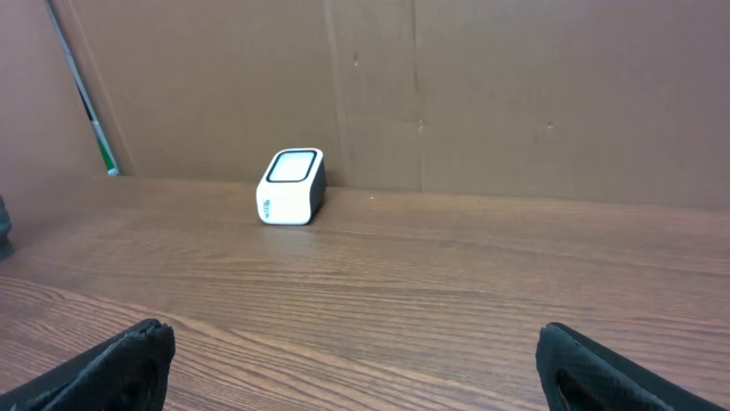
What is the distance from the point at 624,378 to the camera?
0.215 ft

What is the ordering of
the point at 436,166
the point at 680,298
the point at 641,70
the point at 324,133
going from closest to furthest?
1. the point at 680,298
2. the point at 641,70
3. the point at 436,166
4. the point at 324,133

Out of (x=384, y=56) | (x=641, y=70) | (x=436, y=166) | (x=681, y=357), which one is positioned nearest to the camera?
(x=681, y=357)

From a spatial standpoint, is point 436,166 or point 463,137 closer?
point 463,137

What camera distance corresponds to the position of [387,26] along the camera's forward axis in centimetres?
55.9

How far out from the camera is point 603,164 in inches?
20.69

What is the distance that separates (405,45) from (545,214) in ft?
1.067

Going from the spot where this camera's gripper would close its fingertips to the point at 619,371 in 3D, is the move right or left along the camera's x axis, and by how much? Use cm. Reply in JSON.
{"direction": "right", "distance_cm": 4.8}

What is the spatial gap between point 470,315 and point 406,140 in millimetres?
343

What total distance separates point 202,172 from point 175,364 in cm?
59.7

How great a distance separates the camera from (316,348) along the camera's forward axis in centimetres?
34.3

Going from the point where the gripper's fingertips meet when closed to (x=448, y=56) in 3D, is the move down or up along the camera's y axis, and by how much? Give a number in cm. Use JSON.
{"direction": "up", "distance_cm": 25.2}

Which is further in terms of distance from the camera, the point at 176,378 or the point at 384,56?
the point at 384,56

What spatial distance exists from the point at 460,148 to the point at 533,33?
18.8 centimetres

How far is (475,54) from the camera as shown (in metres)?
0.529

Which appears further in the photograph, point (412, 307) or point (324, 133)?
point (324, 133)

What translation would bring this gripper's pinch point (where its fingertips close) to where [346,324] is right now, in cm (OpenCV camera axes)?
(-1.5, 8.5, 27.3)

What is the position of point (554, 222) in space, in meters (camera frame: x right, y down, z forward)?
(0.267, 0.025, 0.508)

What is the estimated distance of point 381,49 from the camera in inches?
22.72

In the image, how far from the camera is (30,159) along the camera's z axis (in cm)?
90.4

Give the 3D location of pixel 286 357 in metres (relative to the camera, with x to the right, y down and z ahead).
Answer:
(-0.068, 0.141, 0.337)

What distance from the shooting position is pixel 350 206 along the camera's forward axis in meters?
0.626

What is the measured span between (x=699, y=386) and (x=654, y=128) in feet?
1.132

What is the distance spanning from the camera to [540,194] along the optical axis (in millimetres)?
577

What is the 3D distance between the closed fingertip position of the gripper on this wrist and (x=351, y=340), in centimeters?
27.0

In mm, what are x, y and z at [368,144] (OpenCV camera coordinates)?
(13, -105, 657)

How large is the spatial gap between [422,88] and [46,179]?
3.211 feet
